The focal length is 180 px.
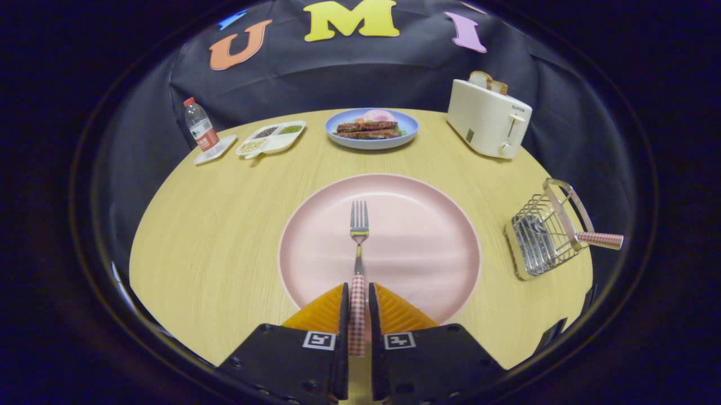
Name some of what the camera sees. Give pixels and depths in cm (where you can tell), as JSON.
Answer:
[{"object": "pink plate", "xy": [439, 247], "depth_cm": 17.8}, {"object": "checked handle", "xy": [600, 240]}, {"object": "toaster", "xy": [488, 117], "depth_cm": 24.0}, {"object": "divided tray", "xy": [272, 138], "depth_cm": 34.7}, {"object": "wire cutlery holder", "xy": [543, 230]}, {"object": "bottle", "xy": [199, 125]}]

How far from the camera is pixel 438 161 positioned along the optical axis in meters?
0.301

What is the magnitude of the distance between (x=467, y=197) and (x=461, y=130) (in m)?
0.238

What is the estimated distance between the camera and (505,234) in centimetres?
18.7

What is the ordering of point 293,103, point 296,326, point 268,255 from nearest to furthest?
point 296,326, point 268,255, point 293,103

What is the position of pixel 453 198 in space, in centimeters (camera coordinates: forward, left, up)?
(23.6, -12.4, 1.4)

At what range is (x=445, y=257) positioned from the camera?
169 millimetres

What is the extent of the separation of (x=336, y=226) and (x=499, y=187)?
278 mm

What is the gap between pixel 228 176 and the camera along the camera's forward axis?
0.964 ft

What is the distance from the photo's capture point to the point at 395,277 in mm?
159

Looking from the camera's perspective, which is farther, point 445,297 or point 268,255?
point 268,255

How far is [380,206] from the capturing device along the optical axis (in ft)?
0.711

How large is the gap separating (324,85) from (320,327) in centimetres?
72.8

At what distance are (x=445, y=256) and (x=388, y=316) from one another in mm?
109

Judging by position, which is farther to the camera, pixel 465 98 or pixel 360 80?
pixel 360 80

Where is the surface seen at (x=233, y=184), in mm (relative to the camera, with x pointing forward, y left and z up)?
(277, 253, 50)

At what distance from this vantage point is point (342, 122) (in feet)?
1.247

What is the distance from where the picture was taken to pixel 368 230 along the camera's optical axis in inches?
7.71
